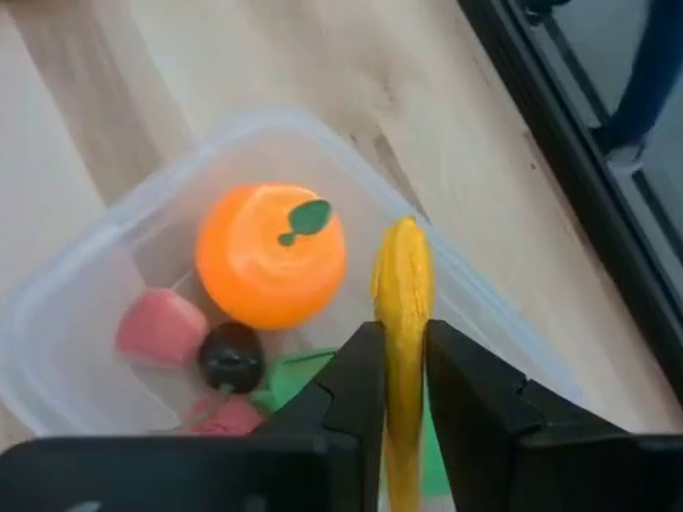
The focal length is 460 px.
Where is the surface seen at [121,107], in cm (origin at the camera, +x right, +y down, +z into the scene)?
(-9.1, -6.1, 19.5)

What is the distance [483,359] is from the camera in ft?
0.269

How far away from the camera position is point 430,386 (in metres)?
0.096

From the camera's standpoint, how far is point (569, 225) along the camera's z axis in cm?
26.5

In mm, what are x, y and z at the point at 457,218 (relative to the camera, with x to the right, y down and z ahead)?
(60, -20, 239)

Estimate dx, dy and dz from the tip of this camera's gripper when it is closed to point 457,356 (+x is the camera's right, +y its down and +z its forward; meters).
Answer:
(0.006, -0.001, -0.025)

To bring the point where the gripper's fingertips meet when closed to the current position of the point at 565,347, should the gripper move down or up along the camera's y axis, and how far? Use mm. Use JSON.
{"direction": "down", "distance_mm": 30}

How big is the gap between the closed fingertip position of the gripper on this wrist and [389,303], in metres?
0.012

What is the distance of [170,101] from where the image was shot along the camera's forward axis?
0.202 m

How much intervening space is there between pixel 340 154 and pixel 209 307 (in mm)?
73

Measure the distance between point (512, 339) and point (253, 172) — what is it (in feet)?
0.369

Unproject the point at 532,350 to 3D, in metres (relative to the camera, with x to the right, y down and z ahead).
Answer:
(0.073, 0.036, 0.173)

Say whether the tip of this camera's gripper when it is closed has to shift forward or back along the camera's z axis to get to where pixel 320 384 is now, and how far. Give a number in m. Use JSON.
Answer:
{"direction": "back", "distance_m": 0.036}

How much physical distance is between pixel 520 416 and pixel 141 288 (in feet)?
0.455

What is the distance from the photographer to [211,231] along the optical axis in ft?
0.509

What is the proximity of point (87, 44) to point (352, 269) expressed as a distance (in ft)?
0.477

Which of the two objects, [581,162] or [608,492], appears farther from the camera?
[581,162]

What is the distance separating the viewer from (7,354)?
116mm

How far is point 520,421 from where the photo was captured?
6.0 cm

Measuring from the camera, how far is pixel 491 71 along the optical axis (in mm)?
274

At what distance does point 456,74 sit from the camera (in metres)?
0.264

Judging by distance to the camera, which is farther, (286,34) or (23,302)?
(286,34)

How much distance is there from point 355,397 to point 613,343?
0.243 meters

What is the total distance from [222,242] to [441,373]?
0.091 metres

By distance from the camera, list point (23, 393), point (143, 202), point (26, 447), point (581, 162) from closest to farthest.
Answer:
point (26, 447)
point (23, 393)
point (143, 202)
point (581, 162)

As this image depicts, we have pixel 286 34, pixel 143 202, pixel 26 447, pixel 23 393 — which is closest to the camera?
pixel 26 447

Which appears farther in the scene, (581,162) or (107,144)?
(581,162)
